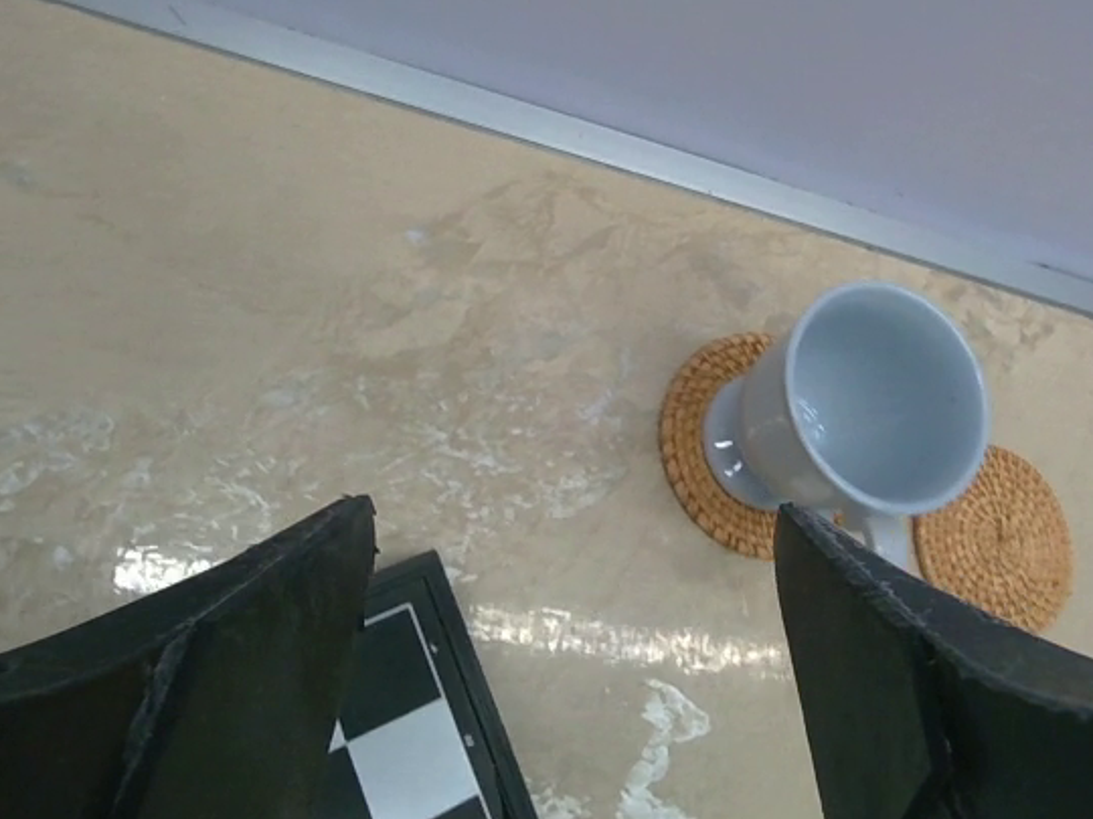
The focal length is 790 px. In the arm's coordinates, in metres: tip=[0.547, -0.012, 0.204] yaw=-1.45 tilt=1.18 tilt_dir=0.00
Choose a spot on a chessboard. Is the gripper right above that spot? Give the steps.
Chessboard: at (426, 789)
Going straight down, the gripper lands at: (452, 590)
Offset right in the picture ≈ -0.006 m
Offset up in the picture ≈ -0.070 m
Picture right, in the arm's axes = (cos(yaw), sin(yaw)) = (cos(-1.45), sin(-1.45)) = (0.121, -0.993)
Picture up, in the arm's axes = (-sin(yaw), cos(yaw)) = (0.993, 0.121)
Move = offset right × picture right + offset up × picture up = -0.006 × (0.121, -0.993) + (-0.070) × (0.993, 0.121) = (-0.070, -0.003) m
New position = tip + move = (0.547, -0.012) + (-0.070, -0.003) = (0.477, -0.015) m
Length of the move = √((-0.070)² + (-0.003)²) = 0.070 m
Lined up (within 0.02 m)? 0.070 ≥ 0.02, so no
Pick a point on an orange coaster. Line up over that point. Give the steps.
Orange coaster: at (739, 526)
Going straight down, the gripper lands at: (452, 590)
Offset right in the picture ≈ 0.126 m
Offset up in the picture ≈ 0.031 m
Picture right, in the arm's axes = (cos(yaw), sin(yaw)) = (cos(-1.45), sin(-1.45)) = (0.121, -0.993)
Picture up, in the arm's axes = (-sin(yaw), cos(yaw)) = (0.993, 0.121)
Move = offset right × picture right + offset up × picture up = 0.126 × (0.121, -0.993) + 0.031 × (0.993, 0.121) = (0.046, -0.121) m
New position = tip + move = (0.547, -0.012) + (0.046, -0.121) = (0.593, -0.133) m
Length of the move = √(0.046² + (-0.121)²) = 0.129 m
Lined up to begin with (within 0.02 m)? 0.129 ≥ 0.02, so no
